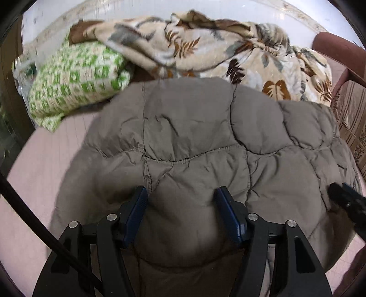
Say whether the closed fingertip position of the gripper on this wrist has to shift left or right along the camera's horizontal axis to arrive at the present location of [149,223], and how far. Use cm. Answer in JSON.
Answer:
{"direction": "left", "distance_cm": 2.6}

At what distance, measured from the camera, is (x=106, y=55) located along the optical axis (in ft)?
0.827

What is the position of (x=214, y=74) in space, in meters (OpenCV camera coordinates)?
(0.086, -0.211, 0.330)

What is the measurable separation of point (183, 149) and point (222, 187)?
5.1 cm

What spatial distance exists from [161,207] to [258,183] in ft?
0.292

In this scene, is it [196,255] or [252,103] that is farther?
[252,103]

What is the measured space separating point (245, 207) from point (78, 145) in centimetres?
38.1

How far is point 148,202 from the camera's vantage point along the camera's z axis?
0.113 m

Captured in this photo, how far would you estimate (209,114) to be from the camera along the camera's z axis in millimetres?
139

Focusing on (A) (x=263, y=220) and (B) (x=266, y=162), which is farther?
(B) (x=266, y=162)

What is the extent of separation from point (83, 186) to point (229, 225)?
0.441ft

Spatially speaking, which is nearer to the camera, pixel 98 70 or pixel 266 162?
pixel 266 162

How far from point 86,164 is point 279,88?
19.58 inches

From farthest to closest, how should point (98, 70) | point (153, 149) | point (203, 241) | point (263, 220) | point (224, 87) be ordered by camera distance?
point (98, 70) → point (224, 87) → point (153, 149) → point (203, 241) → point (263, 220)

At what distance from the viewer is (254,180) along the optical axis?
0.116 meters

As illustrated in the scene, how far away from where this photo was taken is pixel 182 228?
95 mm

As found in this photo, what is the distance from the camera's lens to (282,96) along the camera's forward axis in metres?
0.329

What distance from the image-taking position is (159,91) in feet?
0.481

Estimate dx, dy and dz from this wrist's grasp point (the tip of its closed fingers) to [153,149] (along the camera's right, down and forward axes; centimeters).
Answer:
(-2.7, -3.8, 0.3)

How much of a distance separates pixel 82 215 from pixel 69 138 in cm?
33.2

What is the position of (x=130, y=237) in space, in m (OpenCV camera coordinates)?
(-0.030, 0.049, 0.067)

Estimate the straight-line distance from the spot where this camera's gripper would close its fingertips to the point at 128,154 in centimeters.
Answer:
6.3

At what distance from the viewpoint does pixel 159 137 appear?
13.5 centimetres

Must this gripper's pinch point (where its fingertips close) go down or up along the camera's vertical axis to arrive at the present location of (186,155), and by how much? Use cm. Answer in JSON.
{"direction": "up", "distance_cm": 3.2}

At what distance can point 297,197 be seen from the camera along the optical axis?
10.5cm

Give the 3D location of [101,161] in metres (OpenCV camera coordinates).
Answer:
(-0.087, 0.010, 0.134)

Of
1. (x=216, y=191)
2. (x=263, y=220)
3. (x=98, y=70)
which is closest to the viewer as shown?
(x=263, y=220)
